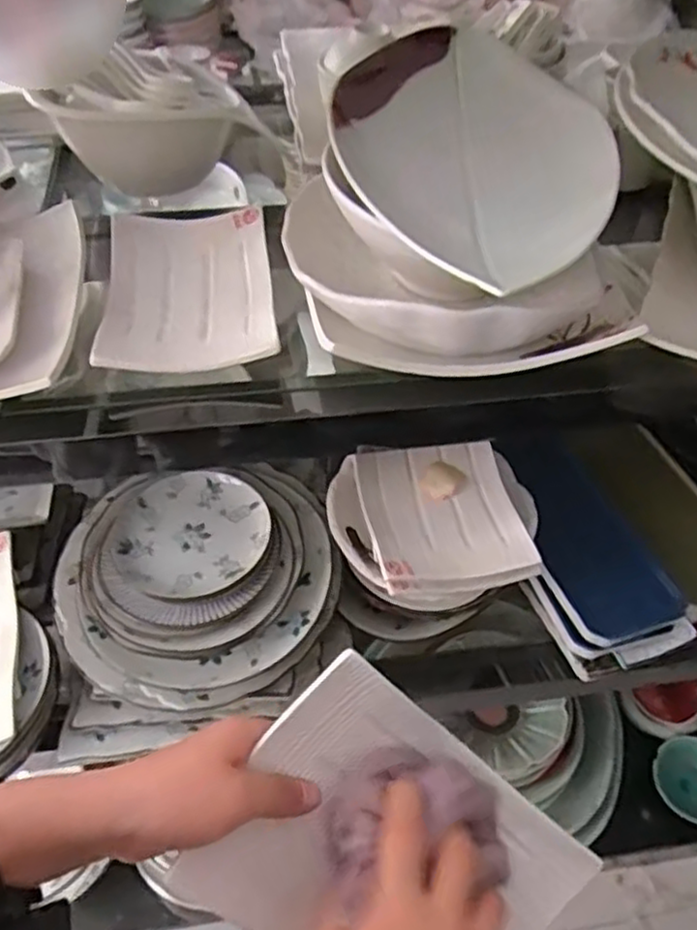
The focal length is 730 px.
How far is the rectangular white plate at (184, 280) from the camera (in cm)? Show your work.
Edges: (92, 342), (280, 341)
Actual size ≈ 16.8 cm
Size in the image = sqrt((280 - 92)^2 + (342 - 341)^2) = 188 px
Depth = focal length * actual size / size in the image = 730 * 16.8 / 188 = 65.2 cm
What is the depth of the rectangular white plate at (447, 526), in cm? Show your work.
Edges: (354, 457), (540, 571)
Actual size ≈ 20.9 cm
Size in the image = sqrt((540 - 354)^2 + (571 - 457)^2) = 218 px
Depth = focal length * actual size / size in the image = 730 * 20.9 / 218 = 70.0 cm
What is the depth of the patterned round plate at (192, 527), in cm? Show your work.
Edges: (114, 534), (271, 534)
Actual size ≈ 15.2 cm
Size in the image = 271 - 114 = 157 px
Depth = focal length * actual size / size in the image = 730 * 15.2 / 157 = 70.7 cm
